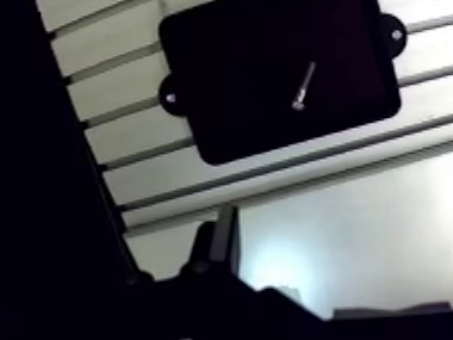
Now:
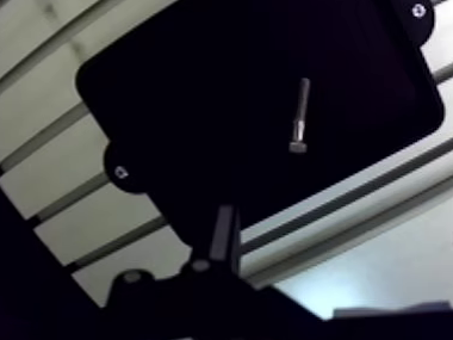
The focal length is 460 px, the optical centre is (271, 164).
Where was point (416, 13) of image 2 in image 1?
[394, 36]
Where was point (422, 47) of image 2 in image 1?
[394, 59]
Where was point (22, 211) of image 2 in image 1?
[79, 115]
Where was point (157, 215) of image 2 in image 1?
[189, 135]
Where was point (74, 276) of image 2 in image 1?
[104, 175]
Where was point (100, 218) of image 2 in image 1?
[141, 131]
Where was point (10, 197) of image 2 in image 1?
[73, 102]
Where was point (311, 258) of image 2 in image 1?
[288, 192]
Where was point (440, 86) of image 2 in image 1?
[401, 89]
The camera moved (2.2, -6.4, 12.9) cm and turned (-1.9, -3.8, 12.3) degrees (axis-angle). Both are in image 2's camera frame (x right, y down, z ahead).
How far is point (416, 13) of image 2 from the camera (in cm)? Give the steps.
Same point in image 1: (394, 36)
Lens distortion: too large to triangulate
Depth ≈ 26.3 cm
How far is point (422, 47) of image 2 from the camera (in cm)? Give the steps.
Same point in image 1: (394, 59)
Lens distortion: too large to triangulate
Depth ≈ 27.4 cm
